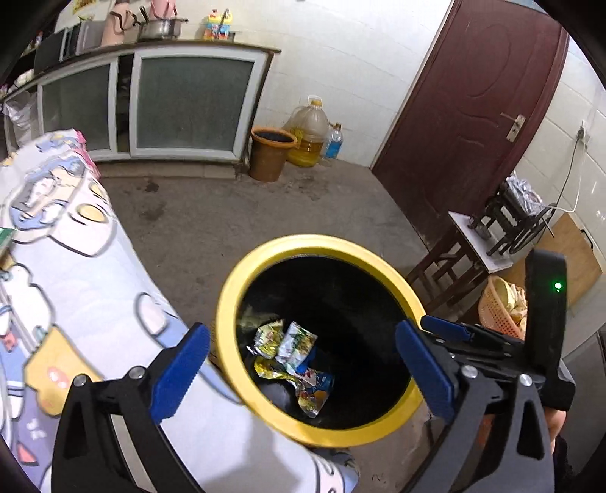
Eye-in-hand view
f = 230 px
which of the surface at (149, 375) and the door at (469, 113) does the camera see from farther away The door at (469, 113).
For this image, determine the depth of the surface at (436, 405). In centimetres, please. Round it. 6 cm.
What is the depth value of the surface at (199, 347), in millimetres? 96 mm.
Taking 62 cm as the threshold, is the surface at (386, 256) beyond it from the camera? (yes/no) Yes.
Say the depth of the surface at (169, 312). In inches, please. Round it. 9 in.
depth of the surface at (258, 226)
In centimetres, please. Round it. 103 cm.
